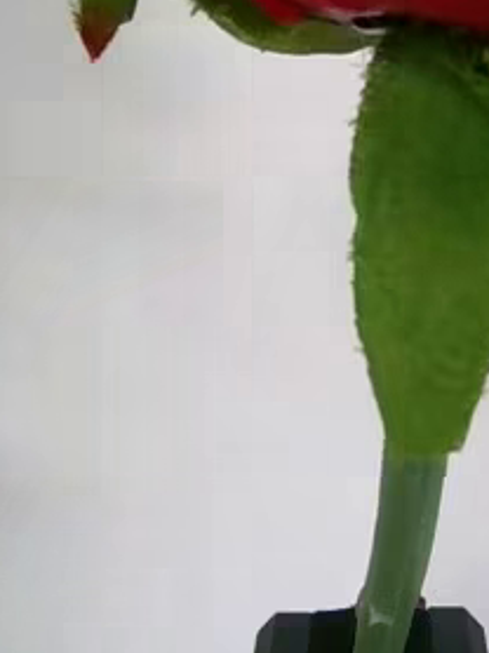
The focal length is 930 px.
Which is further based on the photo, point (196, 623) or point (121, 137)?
point (196, 623)

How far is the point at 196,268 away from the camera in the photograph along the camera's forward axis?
0.209 meters

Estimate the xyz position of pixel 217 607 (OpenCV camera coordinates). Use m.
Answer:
(-0.006, 0.065, 0.231)

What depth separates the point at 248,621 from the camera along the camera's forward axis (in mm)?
232

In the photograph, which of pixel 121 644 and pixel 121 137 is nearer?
pixel 121 137

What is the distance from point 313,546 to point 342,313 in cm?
5.6

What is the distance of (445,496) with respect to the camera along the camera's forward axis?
0.726 feet

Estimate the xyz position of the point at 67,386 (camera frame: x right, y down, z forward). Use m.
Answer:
(-0.039, 0.013, 0.218)

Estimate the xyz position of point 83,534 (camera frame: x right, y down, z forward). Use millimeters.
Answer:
(-36, 47, 227)

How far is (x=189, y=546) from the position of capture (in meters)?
0.227

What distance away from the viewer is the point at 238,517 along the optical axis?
225mm

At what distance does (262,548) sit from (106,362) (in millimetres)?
57

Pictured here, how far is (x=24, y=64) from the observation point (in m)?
0.199

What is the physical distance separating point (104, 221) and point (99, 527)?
0.234ft

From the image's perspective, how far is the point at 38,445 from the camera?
222mm

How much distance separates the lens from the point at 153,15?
0.195 meters

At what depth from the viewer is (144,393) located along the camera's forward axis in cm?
21.8

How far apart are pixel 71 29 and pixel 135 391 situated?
0.267ft

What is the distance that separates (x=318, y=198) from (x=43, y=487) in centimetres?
9.1

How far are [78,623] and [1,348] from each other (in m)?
0.068
